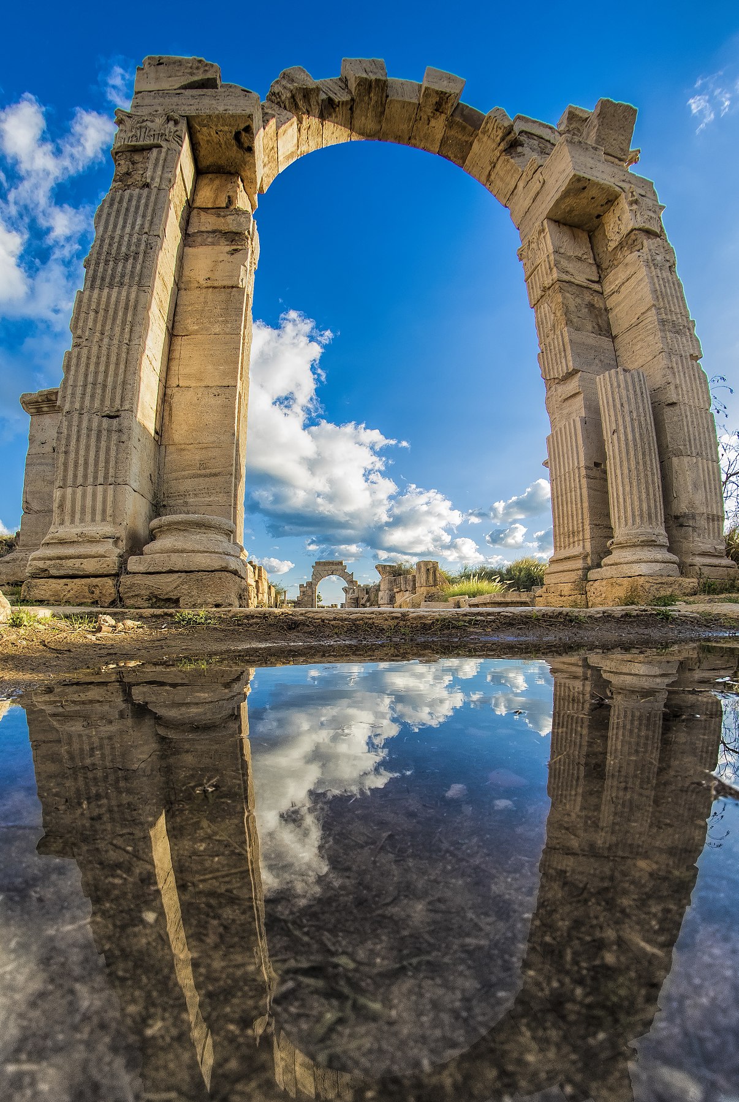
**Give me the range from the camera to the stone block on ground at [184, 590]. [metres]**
4.940 metres

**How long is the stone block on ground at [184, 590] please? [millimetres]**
1133 millimetres

